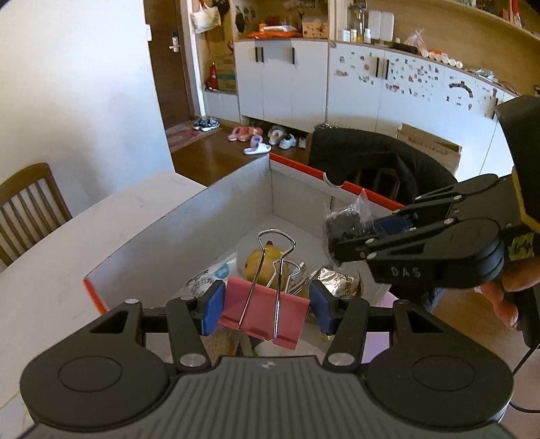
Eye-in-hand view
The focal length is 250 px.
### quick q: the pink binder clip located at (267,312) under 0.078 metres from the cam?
no

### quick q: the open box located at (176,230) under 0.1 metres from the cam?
no

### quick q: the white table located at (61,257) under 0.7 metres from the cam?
yes

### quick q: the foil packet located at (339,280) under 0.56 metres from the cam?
yes

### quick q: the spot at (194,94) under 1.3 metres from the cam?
no

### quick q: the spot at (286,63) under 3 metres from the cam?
yes

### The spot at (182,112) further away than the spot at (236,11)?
yes

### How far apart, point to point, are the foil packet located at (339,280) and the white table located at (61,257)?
approximately 0.5 metres

